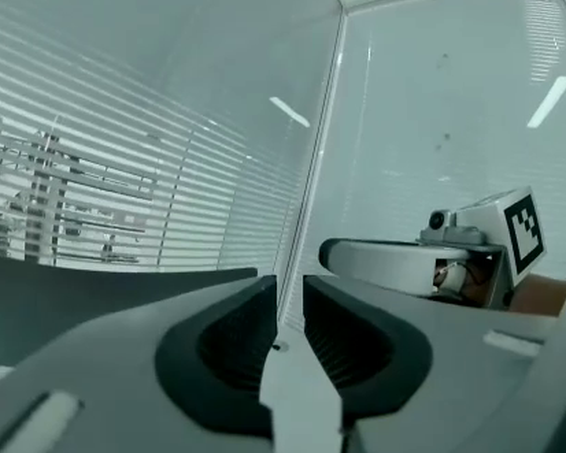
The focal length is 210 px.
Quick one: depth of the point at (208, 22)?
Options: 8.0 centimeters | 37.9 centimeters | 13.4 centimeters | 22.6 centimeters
37.9 centimeters
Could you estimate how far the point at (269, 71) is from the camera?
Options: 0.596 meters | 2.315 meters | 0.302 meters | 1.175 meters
0.596 meters
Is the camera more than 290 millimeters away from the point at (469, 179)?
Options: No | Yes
Yes
